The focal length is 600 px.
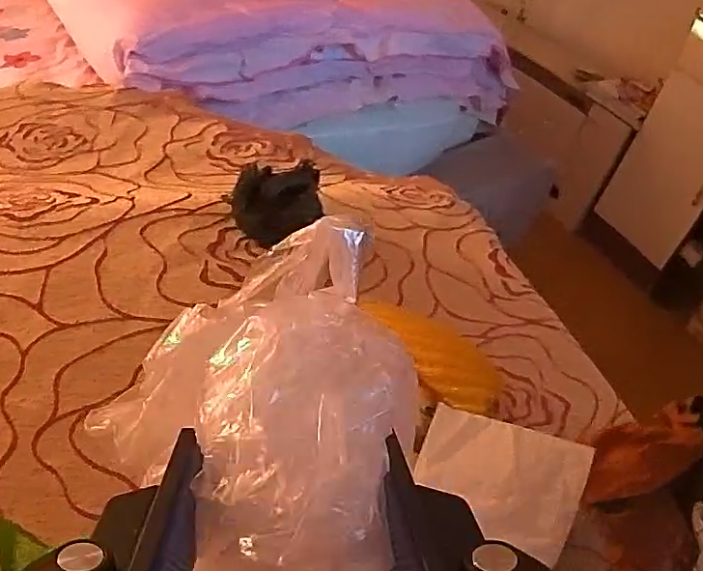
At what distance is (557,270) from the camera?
1.561 m

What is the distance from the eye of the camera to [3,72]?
2.163ft

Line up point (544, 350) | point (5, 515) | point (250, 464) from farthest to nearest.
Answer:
point (544, 350) → point (5, 515) → point (250, 464)

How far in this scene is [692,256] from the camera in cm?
153.6

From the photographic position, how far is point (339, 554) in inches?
3.93

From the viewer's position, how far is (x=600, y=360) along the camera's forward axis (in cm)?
133.7

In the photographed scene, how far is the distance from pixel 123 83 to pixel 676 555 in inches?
27.08

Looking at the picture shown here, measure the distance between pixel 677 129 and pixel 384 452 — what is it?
163.7cm

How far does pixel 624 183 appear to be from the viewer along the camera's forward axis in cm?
158.9

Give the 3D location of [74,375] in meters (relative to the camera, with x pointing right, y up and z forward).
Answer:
(-0.116, -0.038, 0.231)

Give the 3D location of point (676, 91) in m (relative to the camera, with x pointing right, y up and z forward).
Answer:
(0.883, 0.517, 1.370)

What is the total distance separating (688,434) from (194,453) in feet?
0.619

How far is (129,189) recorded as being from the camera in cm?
35.7

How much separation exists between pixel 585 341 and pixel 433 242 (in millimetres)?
1124

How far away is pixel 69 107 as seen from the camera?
0.409 metres

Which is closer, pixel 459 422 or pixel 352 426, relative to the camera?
pixel 352 426

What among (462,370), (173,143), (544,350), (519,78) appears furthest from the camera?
(519,78)

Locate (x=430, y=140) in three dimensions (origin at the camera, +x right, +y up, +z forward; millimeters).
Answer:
(148, 265, 1071)

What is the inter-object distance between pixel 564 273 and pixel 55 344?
1497 mm

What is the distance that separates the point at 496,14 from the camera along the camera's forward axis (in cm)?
196.8

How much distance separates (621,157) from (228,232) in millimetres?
1547

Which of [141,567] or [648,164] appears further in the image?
[648,164]

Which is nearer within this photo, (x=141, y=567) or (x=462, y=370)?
(x=141, y=567)
